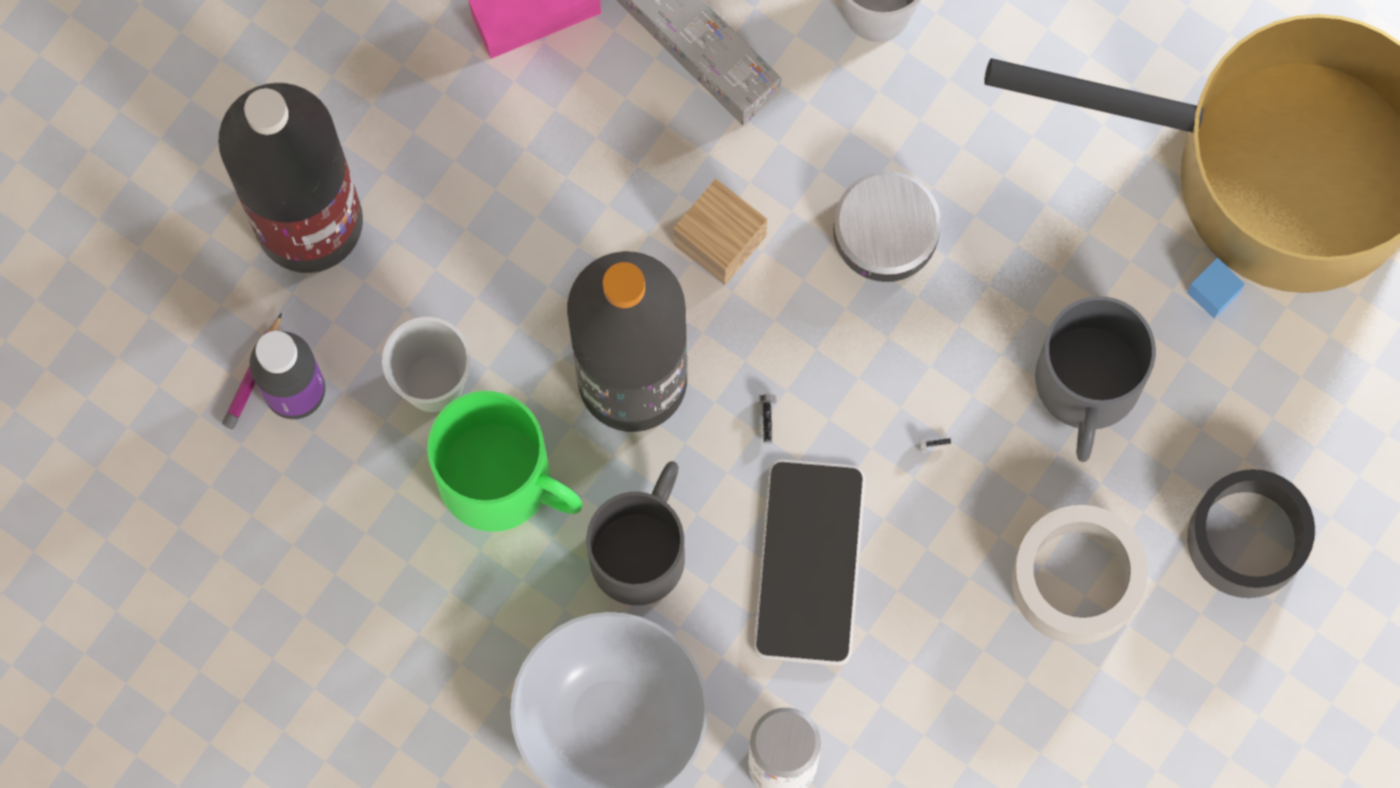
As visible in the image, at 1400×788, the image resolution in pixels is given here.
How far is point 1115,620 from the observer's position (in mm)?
3009

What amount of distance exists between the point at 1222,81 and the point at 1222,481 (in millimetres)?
328

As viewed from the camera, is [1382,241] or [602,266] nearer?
[602,266]

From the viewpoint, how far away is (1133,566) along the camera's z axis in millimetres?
3018

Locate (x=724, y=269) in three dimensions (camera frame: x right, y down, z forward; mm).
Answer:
(19, -98, 3069)

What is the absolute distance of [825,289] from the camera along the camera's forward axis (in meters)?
3.12

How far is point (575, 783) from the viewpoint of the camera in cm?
300.7

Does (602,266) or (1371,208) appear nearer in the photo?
(602,266)

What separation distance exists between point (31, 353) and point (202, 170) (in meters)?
0.20

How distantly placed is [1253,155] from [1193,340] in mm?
161

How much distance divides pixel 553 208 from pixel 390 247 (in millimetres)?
135

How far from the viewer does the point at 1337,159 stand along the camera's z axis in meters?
3.13

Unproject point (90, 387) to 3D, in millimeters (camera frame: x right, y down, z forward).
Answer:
(-486, -5, 3101)

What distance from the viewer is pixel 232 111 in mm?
2893

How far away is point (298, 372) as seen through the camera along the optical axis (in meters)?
2.99

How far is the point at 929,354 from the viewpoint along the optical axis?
310.5 cm
